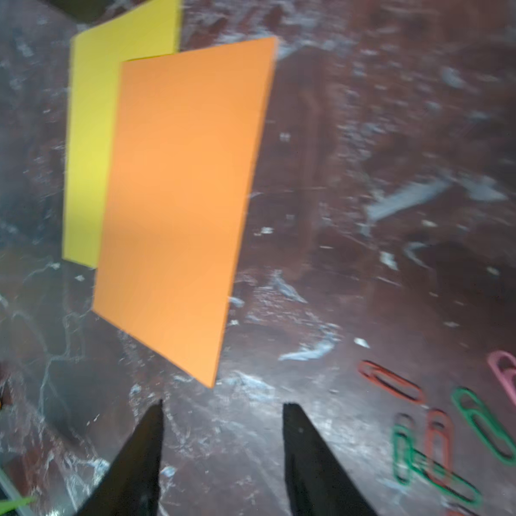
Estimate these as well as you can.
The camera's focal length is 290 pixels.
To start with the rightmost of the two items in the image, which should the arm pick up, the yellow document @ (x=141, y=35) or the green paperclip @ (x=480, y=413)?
The green paperclip.
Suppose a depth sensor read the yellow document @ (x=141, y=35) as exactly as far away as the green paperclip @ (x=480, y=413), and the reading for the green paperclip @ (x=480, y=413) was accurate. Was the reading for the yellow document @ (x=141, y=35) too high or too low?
Too low.
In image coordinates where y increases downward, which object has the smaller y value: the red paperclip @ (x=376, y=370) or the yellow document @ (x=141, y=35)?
The yellow document.
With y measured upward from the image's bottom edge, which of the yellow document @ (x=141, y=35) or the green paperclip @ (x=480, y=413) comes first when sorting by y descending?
The yellow document.
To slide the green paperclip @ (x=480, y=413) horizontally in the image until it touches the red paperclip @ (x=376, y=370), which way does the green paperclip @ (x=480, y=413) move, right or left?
Left.
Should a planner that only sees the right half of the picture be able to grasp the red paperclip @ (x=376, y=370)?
Yes.
